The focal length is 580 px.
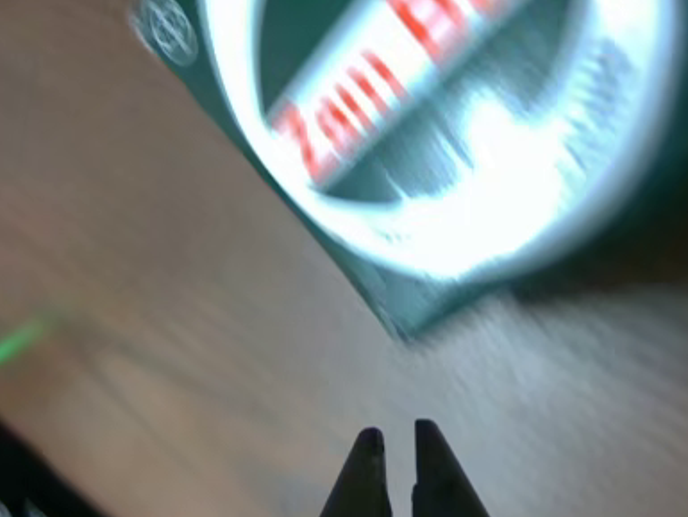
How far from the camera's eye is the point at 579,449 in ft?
0.36

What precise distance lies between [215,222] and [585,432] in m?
0.09

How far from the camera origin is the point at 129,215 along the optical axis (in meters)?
0.16

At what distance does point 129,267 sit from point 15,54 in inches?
2.40

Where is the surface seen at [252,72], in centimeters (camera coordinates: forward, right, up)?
(7.2, -1.1, 2.3)

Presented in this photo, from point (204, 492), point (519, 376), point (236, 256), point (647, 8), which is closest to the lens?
point (647, 8)

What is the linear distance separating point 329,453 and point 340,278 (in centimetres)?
6.3

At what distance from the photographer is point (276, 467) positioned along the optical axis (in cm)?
18.4

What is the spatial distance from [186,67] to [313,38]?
23mm

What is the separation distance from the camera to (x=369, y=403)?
0.14 m

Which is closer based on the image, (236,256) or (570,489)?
(570,489)

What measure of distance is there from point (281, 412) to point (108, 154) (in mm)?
82

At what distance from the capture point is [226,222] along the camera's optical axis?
0.14m

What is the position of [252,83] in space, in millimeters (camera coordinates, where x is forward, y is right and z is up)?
(73, -11, 22)

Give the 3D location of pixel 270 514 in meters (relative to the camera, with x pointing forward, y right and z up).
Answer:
(0.205, -0.025, -0.090)

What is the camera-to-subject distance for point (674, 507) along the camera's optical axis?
0.10m

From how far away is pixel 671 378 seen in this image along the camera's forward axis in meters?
0.09

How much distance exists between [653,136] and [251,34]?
0.05 m

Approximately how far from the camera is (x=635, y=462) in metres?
0.10

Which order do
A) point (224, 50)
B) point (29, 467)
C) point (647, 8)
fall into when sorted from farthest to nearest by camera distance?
point (29, 467), point (224, 50), point (647, 8)

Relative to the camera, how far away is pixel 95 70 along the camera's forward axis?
0.13 metres

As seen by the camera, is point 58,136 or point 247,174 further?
point 58,136

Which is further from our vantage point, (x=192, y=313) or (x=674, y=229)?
(x=192, y=313)
